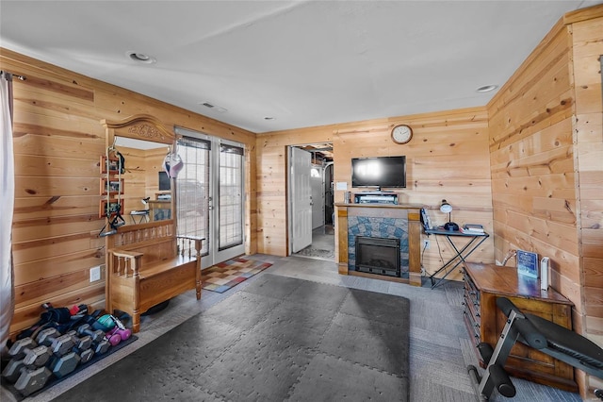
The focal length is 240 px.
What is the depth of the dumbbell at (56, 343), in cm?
184.6
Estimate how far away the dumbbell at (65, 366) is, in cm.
173.3
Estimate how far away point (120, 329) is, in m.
2.140
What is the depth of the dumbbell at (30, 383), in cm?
159.4
